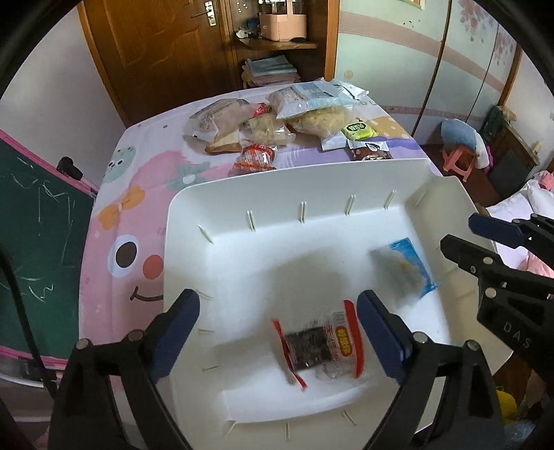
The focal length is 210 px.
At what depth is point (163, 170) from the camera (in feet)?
1.067

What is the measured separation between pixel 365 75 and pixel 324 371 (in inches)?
46.08

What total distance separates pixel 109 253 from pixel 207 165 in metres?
0.214

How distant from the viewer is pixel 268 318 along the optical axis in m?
0.207

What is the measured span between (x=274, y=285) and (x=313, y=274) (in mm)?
45

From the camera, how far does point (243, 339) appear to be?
0.646ft

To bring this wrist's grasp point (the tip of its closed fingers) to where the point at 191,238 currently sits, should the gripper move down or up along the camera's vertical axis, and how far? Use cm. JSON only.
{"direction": "up", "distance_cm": 3.1}

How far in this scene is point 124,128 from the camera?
113.0cm

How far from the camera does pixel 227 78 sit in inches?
45.21

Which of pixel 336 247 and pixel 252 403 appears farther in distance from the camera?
pixel 336 247

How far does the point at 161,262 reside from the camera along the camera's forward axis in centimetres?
24.4

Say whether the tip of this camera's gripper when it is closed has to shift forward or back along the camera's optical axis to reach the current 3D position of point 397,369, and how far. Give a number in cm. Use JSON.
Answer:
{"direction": "back", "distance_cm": 7.1}

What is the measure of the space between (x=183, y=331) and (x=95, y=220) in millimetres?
358

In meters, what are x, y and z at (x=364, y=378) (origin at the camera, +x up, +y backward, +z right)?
(-0.148, -0.169, 0.092)

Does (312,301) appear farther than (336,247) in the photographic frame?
No

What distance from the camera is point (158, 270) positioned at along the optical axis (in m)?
0.239

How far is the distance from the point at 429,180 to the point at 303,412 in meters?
0.313

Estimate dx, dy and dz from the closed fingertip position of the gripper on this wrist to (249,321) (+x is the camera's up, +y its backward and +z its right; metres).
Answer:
(-0.054, -0.075, -0.026)

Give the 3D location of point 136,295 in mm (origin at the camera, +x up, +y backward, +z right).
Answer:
(-78, -223, -179)

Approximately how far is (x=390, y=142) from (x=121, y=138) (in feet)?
2.075

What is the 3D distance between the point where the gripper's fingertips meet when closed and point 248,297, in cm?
9.7

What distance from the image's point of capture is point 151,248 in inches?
10.03

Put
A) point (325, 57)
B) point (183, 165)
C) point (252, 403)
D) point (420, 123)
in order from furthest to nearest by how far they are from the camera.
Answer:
point (420, 123) → point (325, 57) → point (183, 165) → point (252, 403)

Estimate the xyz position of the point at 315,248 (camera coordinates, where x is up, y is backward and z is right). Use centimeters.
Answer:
(-1.5, -24.1, 4.6)

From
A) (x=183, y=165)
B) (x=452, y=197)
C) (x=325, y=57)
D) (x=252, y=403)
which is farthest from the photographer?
(x=325, y=57)

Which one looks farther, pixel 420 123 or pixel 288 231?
pixel 420 123

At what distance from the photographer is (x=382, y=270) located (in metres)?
0.223
